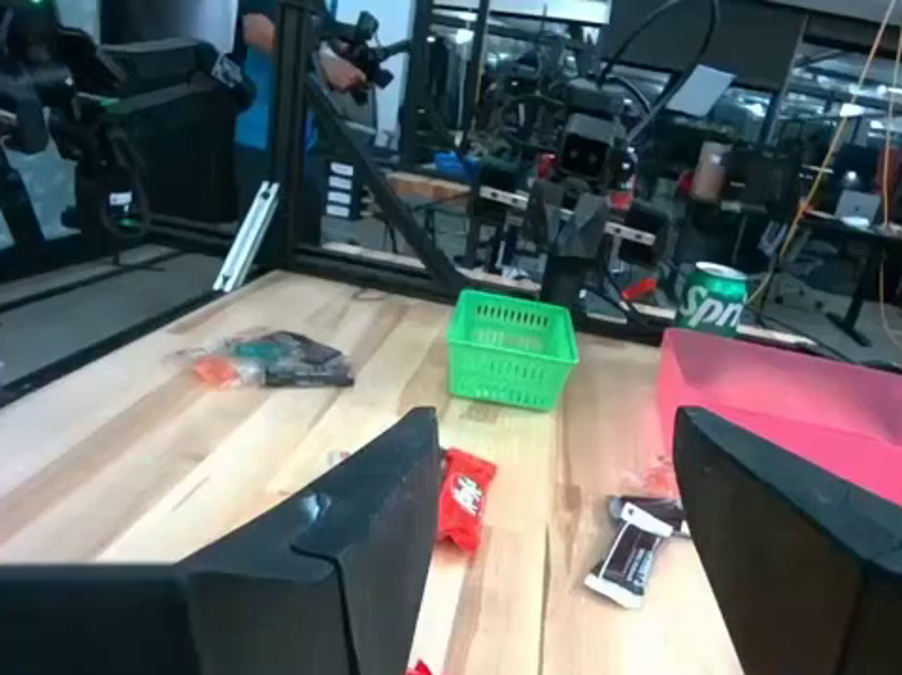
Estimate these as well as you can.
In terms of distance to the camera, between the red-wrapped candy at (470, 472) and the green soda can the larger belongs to the green soda can.
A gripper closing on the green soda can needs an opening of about 5.8 centimetres.
